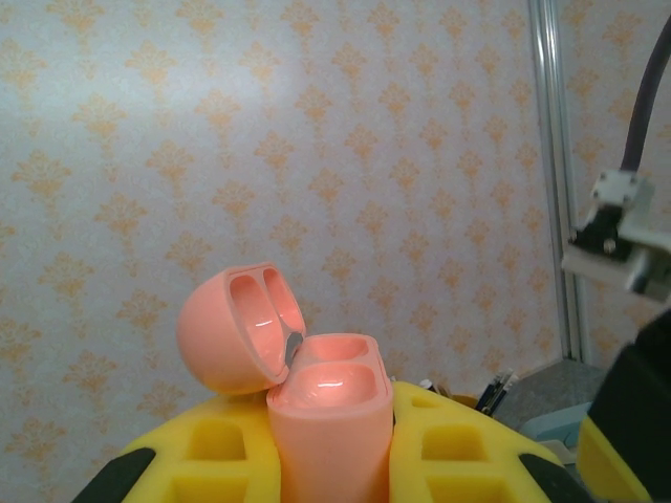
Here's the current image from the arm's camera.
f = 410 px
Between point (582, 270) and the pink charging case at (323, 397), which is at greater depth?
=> Point (582, 270).
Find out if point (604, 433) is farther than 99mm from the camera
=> Yes.
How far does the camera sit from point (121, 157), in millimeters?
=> 514mm.
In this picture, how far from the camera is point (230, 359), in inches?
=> 2.5in.
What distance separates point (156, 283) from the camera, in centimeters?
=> 53.7cm.
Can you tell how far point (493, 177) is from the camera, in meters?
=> 0.764m.
